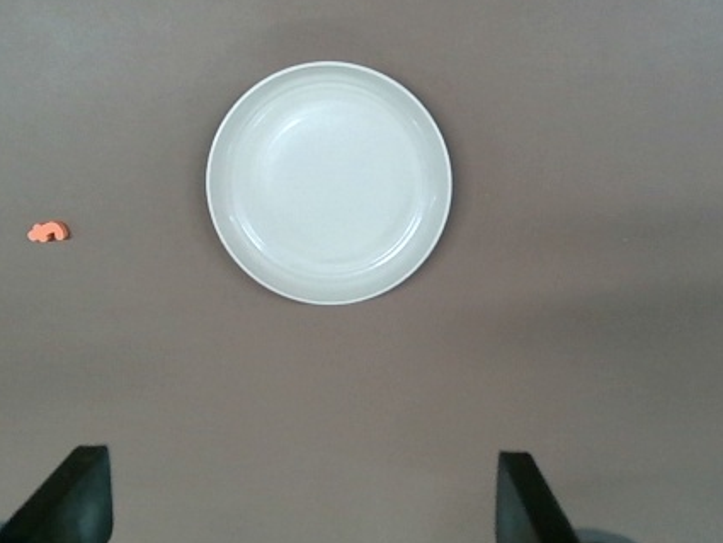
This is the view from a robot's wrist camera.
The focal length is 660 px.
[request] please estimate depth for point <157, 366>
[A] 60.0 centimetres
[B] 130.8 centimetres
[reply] A
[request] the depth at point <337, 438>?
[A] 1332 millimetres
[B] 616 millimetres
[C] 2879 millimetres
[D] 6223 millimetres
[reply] B
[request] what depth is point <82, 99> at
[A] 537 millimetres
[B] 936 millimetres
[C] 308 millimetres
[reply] A
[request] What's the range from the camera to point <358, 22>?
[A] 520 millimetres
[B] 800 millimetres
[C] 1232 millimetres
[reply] A
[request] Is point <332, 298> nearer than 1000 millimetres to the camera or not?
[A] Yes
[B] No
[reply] A
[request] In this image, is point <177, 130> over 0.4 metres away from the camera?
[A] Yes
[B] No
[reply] A
